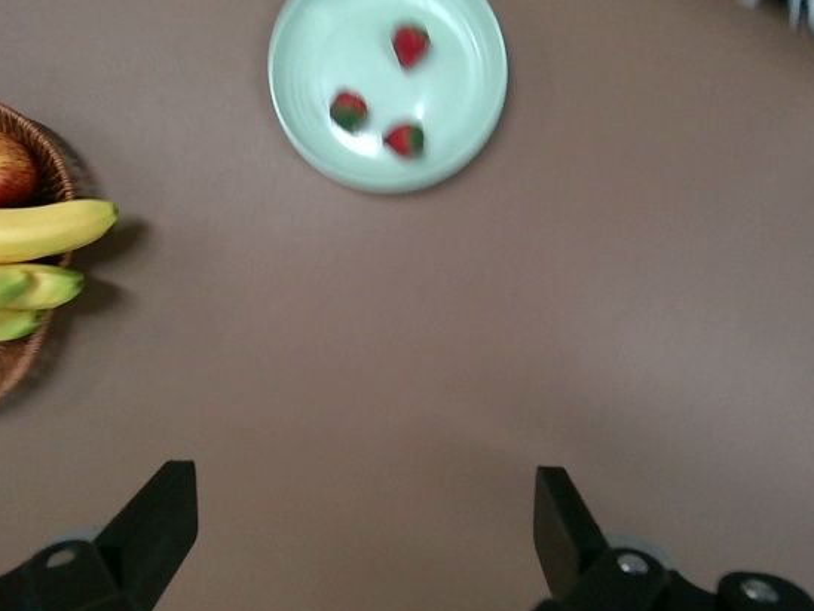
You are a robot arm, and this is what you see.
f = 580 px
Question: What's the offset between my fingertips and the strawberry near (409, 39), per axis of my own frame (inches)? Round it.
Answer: That's 1 in right, 9 in up and 13 in forward.

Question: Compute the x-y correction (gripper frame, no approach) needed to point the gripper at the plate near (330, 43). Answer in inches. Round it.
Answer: To center the plate near (330, 43) on the tool axis, the gripper moves 2 in left and 9 in up.

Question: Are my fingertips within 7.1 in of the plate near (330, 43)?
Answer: No

